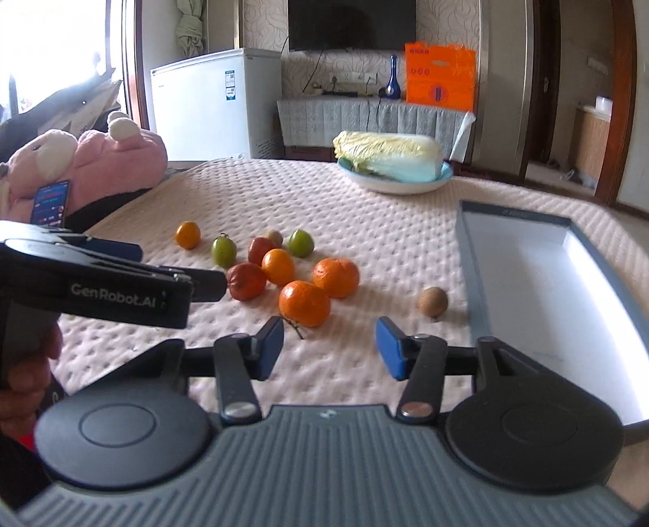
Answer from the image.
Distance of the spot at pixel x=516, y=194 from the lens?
The spot at pixel x=516, y=194 sits 18.9in from the camera.
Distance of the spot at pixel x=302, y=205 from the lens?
The spot at pixel x=302, y=205 sits 17.2in from the camera.
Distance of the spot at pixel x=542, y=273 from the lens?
The spot at pixel x=542, y=273 sits 10.9in from the camera.
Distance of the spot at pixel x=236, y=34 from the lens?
The spot at pixel x=236, y=34 sits 72.6in from the camera.
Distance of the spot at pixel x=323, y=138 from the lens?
The spot at pixel x=323, y=138 sits 71.7in from the camera.
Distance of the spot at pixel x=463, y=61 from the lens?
The spot at pixel x=463, y=61 sits 49.0in from the camera.
